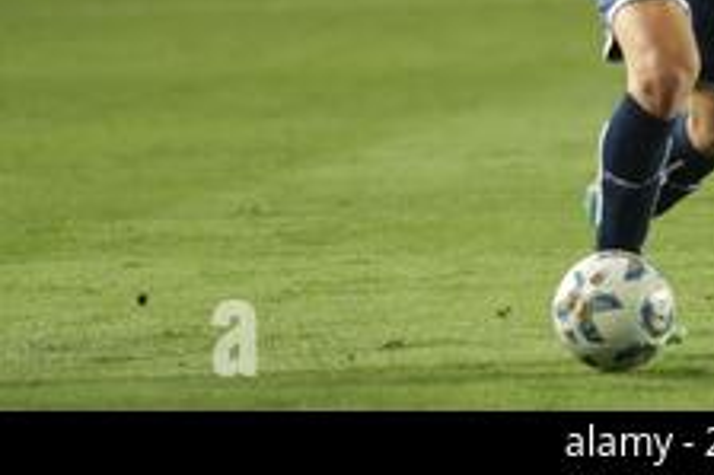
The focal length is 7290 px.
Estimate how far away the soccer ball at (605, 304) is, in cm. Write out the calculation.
Endpoints: (550, 311), (677, 311)
True size ≈ 28.8 cm
Size in the image = 677 - 550 = 127 px
Distance = focal length × true size / size in the image = 7290 × 28.8 / 127 = 1653.2 cm
